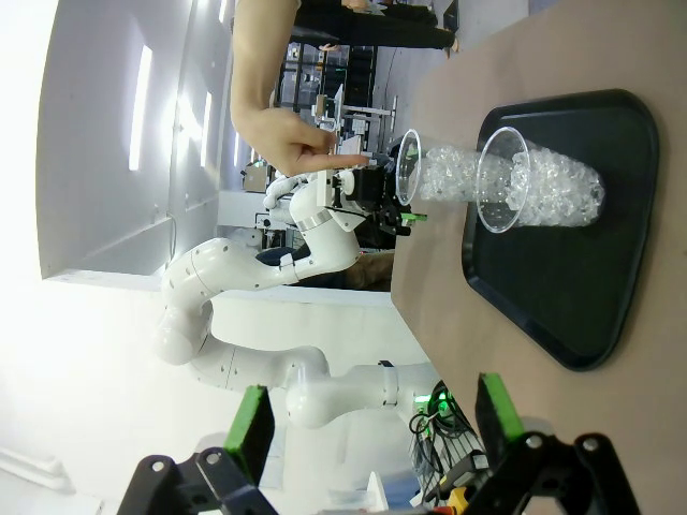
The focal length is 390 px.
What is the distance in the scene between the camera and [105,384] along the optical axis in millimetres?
1884

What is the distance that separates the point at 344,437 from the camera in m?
2.141

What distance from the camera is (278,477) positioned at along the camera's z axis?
214.5 cm

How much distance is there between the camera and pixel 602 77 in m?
0.283

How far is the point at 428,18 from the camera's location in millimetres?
2952

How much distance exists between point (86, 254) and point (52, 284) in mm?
674

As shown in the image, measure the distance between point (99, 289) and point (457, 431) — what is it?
6.237ft

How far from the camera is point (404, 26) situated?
2596 millimetres

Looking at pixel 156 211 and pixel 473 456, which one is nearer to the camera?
pixel 473 456

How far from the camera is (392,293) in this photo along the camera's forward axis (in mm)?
1004

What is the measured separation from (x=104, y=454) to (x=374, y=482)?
1940mm

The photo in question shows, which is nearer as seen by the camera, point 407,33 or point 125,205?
point 407,33

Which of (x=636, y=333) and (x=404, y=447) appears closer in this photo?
(x=636, y=333)

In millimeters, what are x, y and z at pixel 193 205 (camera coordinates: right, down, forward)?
(-1860, -795, 4473)

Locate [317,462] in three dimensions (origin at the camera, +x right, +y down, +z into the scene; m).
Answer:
(-0.163, 1.192, 2.157)

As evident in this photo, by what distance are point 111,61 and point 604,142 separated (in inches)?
127.47

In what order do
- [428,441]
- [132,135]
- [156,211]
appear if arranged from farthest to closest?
[156,211]
[132,135]
[428,441]

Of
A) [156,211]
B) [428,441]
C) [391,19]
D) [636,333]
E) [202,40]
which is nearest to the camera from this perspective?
[636,333]

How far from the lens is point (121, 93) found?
8.374 feet

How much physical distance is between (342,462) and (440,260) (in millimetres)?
1923

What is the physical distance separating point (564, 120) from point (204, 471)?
439 mm

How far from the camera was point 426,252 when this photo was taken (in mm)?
776

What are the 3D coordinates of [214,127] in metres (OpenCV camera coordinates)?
(-1.775, -1.953, 4.815)
